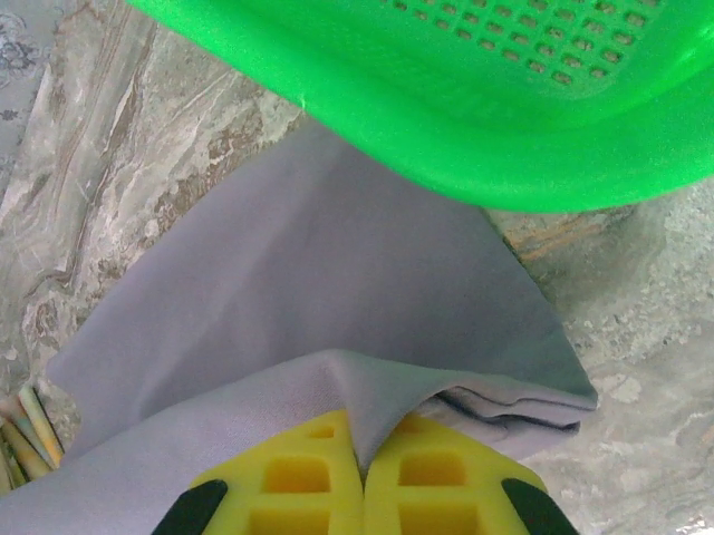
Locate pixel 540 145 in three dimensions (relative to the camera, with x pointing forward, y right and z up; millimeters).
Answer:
(96, 40, 27)

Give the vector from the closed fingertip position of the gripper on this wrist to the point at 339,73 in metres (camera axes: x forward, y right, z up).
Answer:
(0.024, -0.006, 0.088)

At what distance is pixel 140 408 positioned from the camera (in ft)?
1.027

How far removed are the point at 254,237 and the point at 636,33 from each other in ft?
0.665

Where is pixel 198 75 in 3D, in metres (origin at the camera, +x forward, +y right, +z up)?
(0.278, -0.103, 0.124)

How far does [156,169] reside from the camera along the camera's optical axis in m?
0.308

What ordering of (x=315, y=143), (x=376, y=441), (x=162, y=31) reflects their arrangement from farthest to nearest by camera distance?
(x=162, y=31) → (x=315, y=143) → (x=376, y=441)

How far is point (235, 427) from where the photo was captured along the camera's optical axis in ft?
0.593

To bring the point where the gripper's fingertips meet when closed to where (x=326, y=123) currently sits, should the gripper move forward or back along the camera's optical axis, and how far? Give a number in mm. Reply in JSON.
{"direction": "forward", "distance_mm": 24}

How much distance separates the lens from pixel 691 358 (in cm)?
16.1

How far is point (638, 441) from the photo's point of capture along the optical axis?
173 mm

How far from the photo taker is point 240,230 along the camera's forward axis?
0.263 meters

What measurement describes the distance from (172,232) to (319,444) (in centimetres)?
25.3

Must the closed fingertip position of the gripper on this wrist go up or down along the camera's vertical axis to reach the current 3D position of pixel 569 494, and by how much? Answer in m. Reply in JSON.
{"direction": "down", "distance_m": 0.064}

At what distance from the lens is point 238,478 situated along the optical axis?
2.55 inches

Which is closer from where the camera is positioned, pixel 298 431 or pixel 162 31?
pixel 298 431

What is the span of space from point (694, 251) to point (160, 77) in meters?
0.319

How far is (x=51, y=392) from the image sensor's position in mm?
423

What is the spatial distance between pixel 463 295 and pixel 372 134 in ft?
0.357

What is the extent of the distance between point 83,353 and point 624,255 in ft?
1.219

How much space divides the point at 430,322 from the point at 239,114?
0.169 m

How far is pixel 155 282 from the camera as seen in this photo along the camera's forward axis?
301mm

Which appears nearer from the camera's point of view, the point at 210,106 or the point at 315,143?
the point at 315,143

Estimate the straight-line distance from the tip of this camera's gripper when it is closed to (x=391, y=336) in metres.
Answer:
0.122

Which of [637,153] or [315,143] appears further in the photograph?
[315,143]

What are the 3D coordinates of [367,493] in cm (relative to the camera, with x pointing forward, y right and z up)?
(6.1, 0.1, -3.2)

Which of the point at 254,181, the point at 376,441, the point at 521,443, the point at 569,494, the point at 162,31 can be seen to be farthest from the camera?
the point at 162,31
